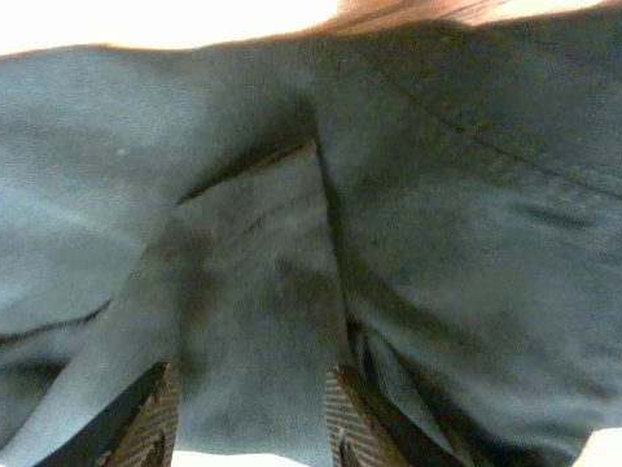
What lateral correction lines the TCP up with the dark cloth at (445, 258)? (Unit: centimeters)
Centering the tool tip on the dark cloth at (445, 258) calls for a sideways translation of 5.6 centimeters to the right.
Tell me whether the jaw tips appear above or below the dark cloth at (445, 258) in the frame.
In the frame, the jaw tips are below the dark cloth at (445, 258).
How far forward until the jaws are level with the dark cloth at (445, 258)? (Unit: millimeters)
The axial distance from the jaws to the dark cloth at (445, 258) is 35 millimeters.
